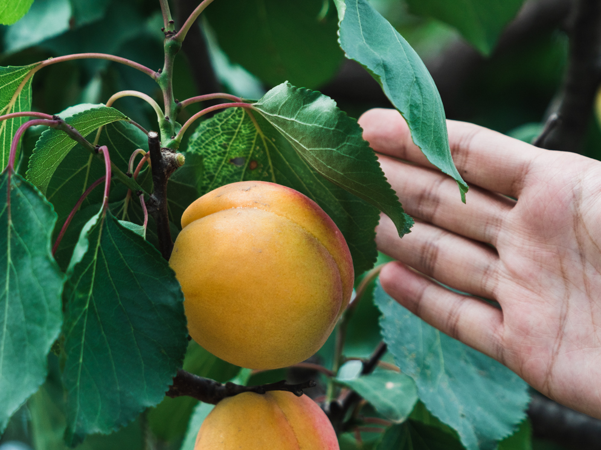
[request] Planning a pinch grasp on the orange apricot near (261, 272): how wide is it?
[reply] 5.3 cm.
